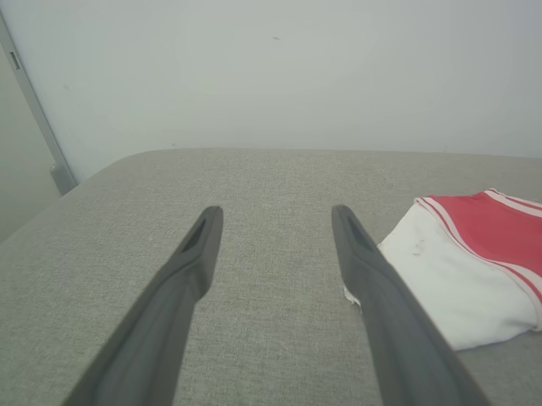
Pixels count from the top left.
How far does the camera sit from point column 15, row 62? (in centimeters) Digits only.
63.5
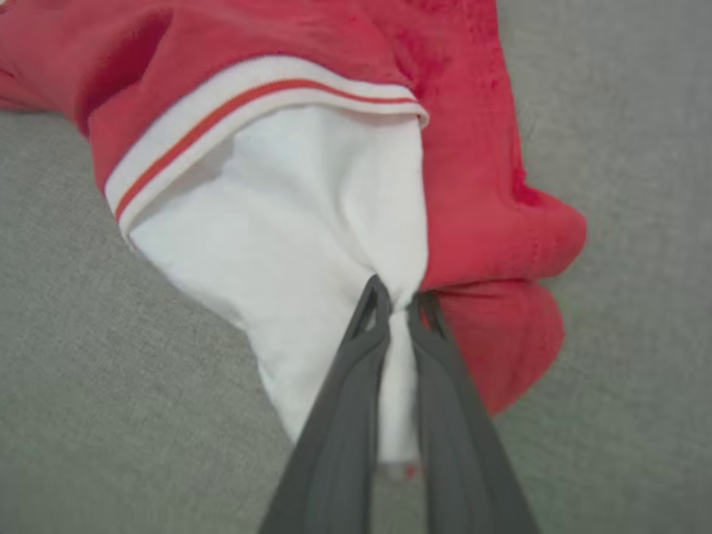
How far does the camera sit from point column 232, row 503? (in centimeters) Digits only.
13.8
